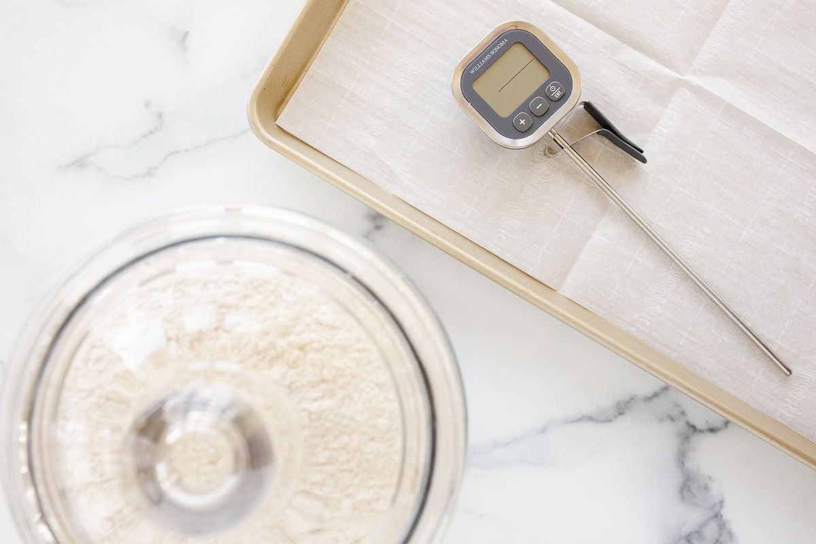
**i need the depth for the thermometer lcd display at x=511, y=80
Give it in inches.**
Estimated at 18.2 in.

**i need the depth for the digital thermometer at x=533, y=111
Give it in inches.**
Estimated at 18.1 in.

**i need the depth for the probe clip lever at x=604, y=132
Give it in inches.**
Estimated at 18.1 in.

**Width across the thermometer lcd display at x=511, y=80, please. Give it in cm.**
I'd estimate 3.2 cm.

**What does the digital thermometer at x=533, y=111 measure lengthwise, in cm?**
It measures roughly 21.4 cm.

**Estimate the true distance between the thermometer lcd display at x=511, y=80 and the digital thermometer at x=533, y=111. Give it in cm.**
Roughly 1.9 cm in a straight line.

